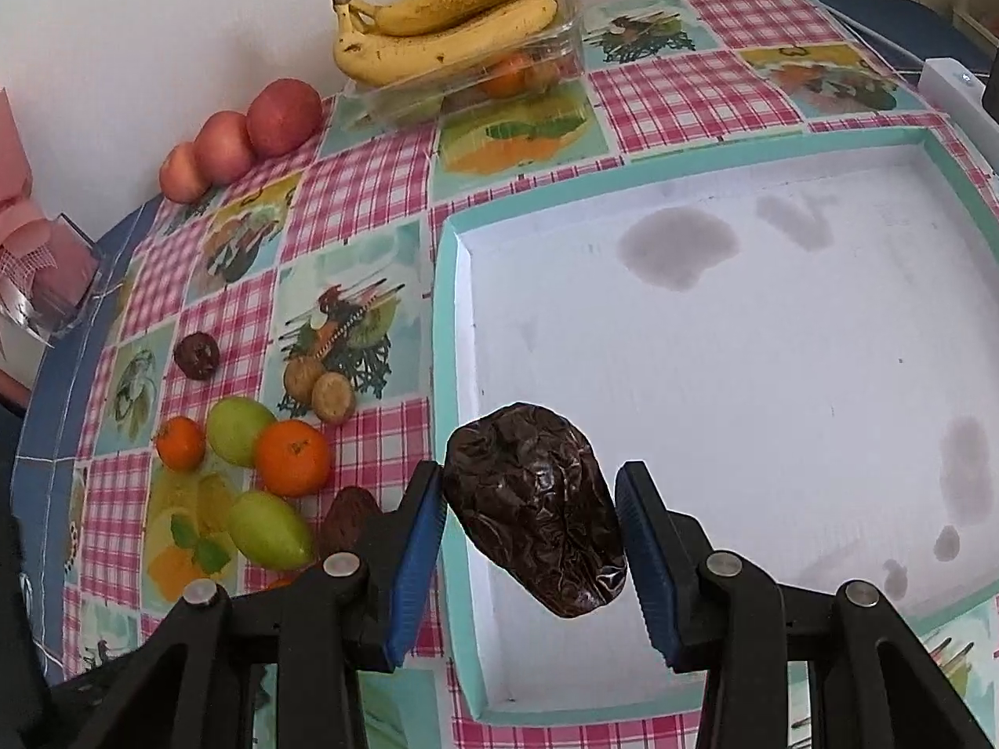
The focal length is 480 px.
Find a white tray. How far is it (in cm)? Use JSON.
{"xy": [862, 383], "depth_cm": 17.4}
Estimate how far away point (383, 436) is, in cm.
23.3
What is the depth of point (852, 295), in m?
0.192
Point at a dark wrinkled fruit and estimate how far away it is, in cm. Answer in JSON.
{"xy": [521, 478], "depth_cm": 9.8}
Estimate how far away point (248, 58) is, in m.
0.389
